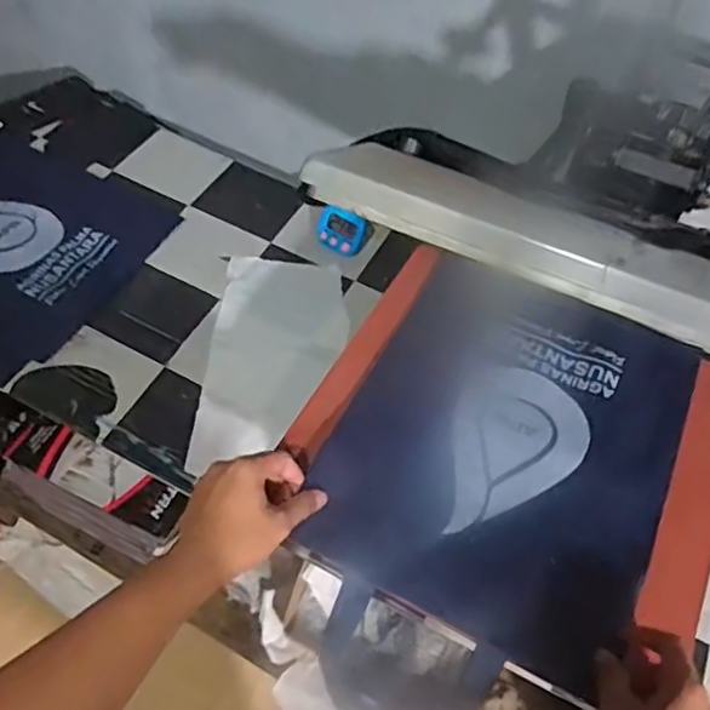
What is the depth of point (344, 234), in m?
0.98
